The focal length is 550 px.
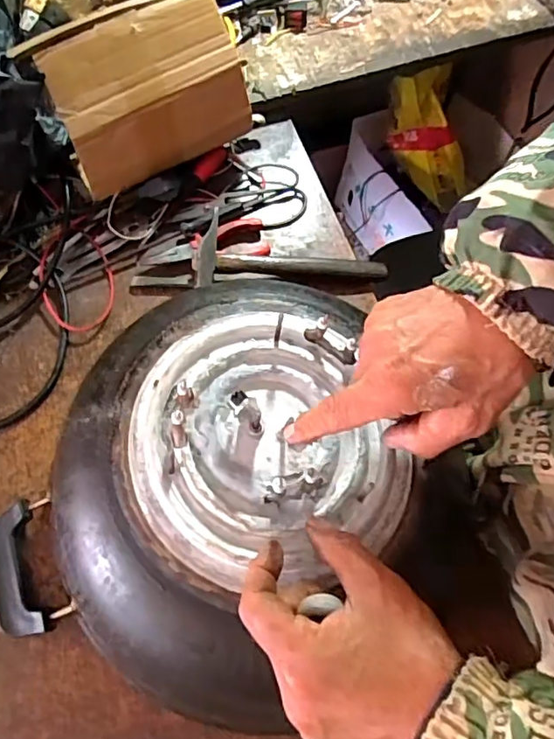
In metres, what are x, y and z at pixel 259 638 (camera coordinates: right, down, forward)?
(-0.013, 0.139, 0.326)

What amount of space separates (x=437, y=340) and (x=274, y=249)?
1.113 feet

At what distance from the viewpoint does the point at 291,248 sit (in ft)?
2.062

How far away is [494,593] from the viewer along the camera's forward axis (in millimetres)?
536

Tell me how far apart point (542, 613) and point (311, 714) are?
178 mm

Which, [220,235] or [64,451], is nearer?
[64,451]

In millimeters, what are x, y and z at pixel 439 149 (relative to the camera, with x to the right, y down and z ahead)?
(360, -504, 1249)

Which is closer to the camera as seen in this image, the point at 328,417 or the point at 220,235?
the point at 328,417

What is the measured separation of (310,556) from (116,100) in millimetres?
447

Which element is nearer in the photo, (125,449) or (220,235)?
(125,449)

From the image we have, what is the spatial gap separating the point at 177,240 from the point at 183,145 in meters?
0.106

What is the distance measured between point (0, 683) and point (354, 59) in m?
0.775

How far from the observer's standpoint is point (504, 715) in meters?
0.299

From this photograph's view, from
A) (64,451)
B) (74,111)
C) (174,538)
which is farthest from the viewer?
(74,111)

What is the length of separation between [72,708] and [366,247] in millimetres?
1258

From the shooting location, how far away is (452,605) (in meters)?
0.537

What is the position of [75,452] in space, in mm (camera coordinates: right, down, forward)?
(-155, 60, 418)

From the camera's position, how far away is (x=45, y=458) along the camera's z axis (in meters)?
0.521

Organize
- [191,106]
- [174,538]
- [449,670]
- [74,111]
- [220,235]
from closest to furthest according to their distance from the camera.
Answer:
[449,670] → [174,538] → [74,111] → [191,106] → [220,235]

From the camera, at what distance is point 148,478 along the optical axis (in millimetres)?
391

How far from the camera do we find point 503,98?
1.096m

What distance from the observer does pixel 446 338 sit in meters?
0.319

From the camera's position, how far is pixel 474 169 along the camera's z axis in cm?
141.0
